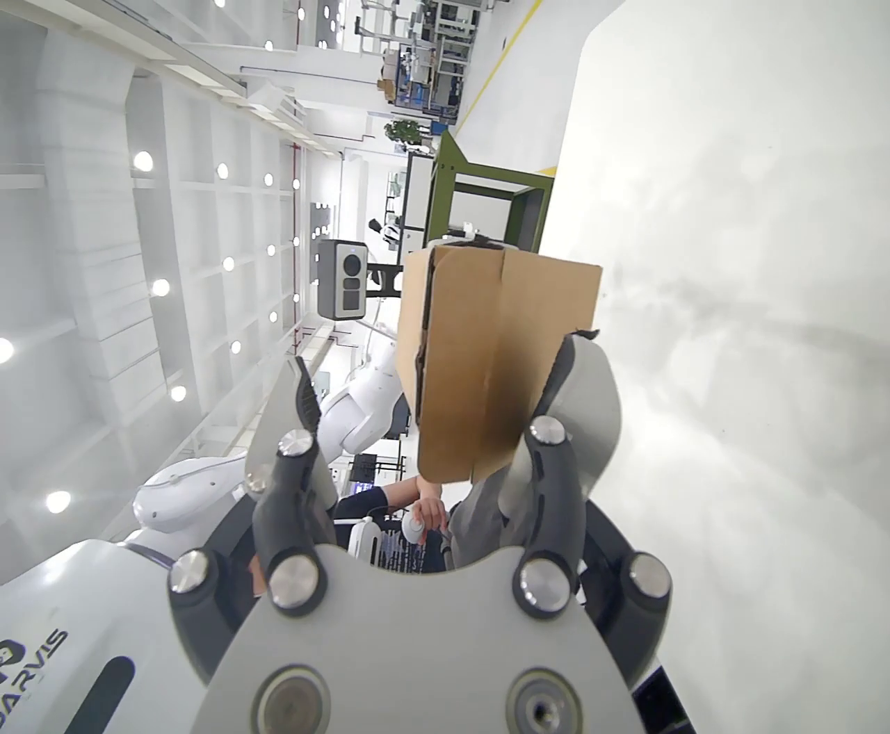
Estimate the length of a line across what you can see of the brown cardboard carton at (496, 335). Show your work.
Real span ≈ 9.5 cm
Opposite edges: (483, 477), (504, 249)
Apparent span = √((504 - 483)² + (477 - 249)²) = 229 px
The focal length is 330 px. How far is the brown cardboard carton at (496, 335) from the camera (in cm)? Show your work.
Distance = focal length × real span / apparent span = 330 × 9.5 / 229 = 13.7 cm
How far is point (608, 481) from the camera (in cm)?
34.9
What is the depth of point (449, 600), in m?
0.056
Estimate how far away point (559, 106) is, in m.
1.520
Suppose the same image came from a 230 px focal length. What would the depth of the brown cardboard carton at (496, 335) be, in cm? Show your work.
Distance = focal length × real span / apparent span = 230 × 9.5 / 229 = 9.5 cm
